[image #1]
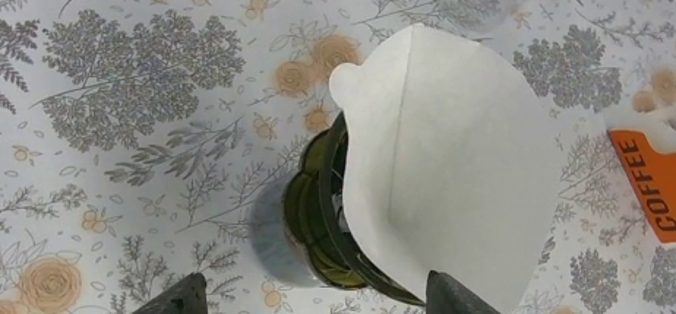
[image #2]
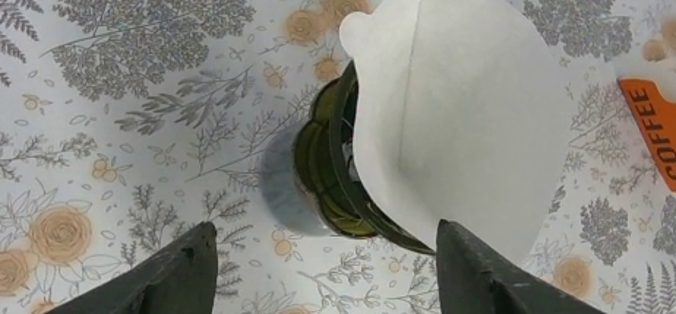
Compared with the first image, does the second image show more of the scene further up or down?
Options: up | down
down
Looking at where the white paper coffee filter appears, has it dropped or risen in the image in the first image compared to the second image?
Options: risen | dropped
dropped
